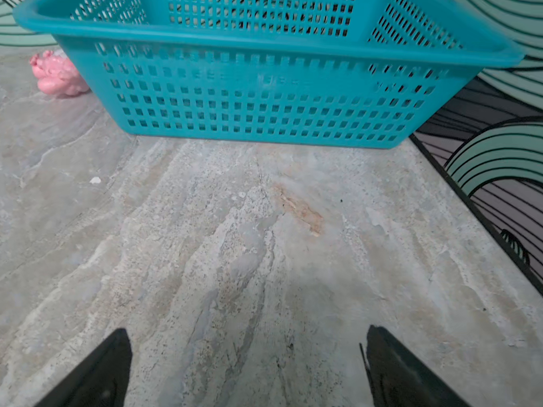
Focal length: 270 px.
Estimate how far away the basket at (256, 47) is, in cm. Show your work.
Real size ≈ 30.5 cm
Opposite edges: (54, 35), (518, 61)
Size in pixels = √((518 − 54)² + (61 − 35)²) = 465 px
Depth = focal length × real size ÷ size in pixels = 270 × 30.5 ÷ 465 = 17.7 cm
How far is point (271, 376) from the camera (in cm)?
14.6
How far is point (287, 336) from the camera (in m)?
0.160
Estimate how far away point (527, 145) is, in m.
0.257
